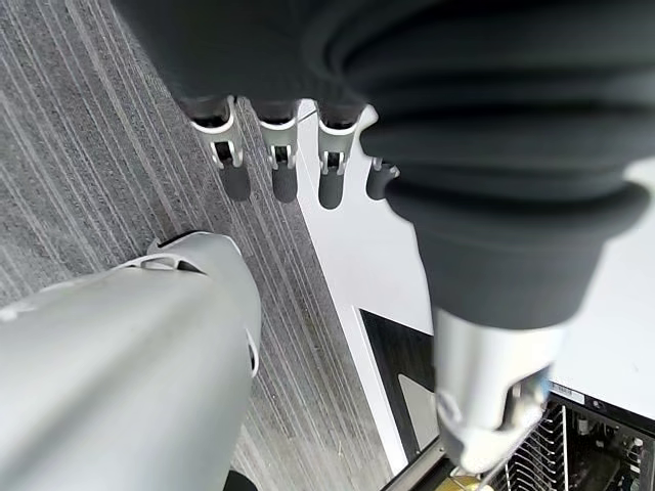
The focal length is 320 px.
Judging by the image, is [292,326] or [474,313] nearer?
[474,313]

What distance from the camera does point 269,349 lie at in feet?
2.472

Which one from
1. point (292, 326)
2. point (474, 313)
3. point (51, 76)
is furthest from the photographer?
point (292, 326)

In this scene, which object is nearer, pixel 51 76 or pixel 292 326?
pixel 51 76

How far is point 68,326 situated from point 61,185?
1.610 feet

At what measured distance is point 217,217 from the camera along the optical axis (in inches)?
26.06

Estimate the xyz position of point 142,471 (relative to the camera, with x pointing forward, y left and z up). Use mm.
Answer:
(148, 88, -97)

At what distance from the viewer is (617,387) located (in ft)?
1.110

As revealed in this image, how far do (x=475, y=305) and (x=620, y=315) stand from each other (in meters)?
0.355

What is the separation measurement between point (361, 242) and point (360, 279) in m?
0.104

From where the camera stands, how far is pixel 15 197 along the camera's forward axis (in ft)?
1.666

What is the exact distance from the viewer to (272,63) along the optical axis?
0.222 ft

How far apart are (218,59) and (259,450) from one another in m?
0.873

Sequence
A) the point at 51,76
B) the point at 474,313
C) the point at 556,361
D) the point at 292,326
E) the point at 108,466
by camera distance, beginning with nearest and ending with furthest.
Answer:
the point at 474,313 → the point at 108,466 → the point at 556,361 → the point at 51,76 → the point at 292,326

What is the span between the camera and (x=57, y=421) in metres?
0.144

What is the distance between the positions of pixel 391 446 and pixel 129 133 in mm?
1039

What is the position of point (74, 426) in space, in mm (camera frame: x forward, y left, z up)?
(146, 118, -75)

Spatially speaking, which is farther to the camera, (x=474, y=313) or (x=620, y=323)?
(x=620, y=323)

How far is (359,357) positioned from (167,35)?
85.0cm

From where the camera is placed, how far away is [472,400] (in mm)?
70

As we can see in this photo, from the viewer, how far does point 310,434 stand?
2.742ft

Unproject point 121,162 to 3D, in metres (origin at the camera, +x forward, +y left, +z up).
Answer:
(0.571, 0.375, 0.178)

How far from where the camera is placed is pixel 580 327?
1.132 ft
